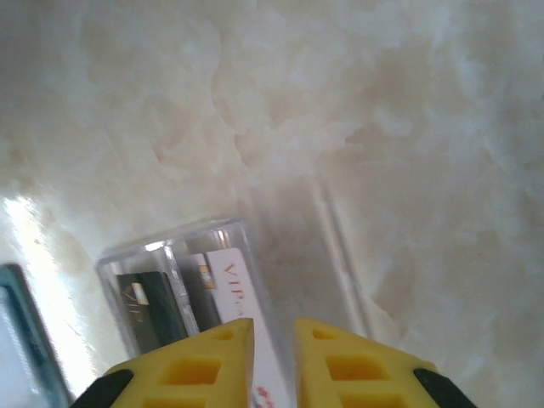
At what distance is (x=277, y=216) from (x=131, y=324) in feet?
0.312

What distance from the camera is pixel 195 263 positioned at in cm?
14.7

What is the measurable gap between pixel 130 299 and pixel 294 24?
0.173 metres

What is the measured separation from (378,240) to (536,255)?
10.4 centimetres

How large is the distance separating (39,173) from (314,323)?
17.4 centimetres

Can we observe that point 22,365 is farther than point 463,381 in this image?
No

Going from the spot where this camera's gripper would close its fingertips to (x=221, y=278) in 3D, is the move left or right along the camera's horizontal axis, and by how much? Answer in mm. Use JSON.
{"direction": "left", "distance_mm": 22}

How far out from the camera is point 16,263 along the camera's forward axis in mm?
181

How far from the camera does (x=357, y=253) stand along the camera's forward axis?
0.648 feet

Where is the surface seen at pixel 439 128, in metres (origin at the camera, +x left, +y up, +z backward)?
(-0.100, 0.047, -0.199)

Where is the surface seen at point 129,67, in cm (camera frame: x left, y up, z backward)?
(7.9, 7.7, -18.3)

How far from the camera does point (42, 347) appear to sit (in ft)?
0.595

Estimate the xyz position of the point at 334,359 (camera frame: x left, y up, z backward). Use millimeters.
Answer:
(-13, -32, -70)

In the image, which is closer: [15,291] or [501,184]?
[15,291]

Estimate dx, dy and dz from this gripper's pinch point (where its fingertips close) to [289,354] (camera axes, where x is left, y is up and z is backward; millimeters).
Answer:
(-10, -51, -102)

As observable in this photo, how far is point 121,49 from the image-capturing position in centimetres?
18.2

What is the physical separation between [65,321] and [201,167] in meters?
0.114

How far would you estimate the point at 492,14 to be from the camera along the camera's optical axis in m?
0.200

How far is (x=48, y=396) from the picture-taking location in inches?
7.03

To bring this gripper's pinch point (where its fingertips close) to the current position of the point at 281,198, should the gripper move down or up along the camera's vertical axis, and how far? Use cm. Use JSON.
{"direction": "up", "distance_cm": 4.1}

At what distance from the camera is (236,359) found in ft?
0.222

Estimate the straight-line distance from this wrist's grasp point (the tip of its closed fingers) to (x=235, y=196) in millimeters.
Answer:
107

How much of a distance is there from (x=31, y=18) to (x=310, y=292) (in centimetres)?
21.5

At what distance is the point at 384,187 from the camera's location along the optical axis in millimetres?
198

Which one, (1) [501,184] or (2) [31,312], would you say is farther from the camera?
(1) [501,184]
